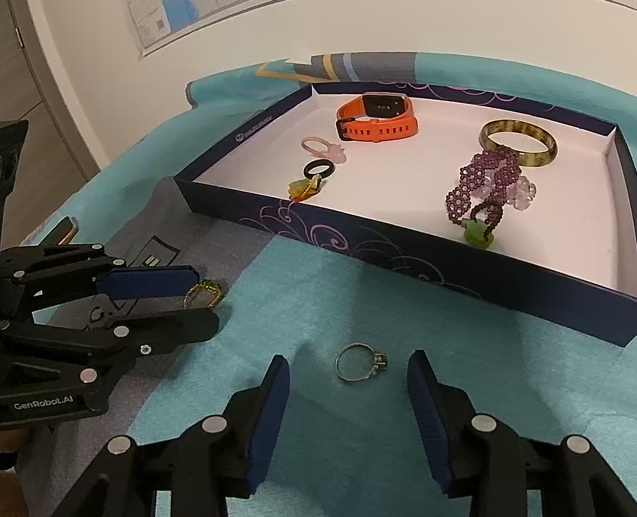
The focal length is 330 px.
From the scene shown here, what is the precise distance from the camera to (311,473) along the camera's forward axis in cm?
10.1

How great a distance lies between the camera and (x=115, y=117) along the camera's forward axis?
33.87 inches

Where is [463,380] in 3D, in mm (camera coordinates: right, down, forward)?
(55, 47, 111)

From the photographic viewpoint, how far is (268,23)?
0.378 m

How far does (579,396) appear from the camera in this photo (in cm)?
8.9

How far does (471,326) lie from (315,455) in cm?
8.3

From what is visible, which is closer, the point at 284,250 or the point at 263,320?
the point at 263,320

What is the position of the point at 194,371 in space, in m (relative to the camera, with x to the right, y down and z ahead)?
(-0.061, 0.053, 0.145)

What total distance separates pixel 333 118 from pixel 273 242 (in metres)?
0.167

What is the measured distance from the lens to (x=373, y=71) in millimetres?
333

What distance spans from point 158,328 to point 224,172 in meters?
0.161

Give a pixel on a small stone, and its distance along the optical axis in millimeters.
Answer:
[361,364], 128 millimeters

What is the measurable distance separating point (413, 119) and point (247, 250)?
159mm

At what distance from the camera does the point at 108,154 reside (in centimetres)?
112.5

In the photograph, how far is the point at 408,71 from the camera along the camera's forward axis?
0.309m

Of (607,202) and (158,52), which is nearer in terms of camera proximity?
(607,202)

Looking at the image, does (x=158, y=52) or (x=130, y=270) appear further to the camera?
(x=158, y=52)

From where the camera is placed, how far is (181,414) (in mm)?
130
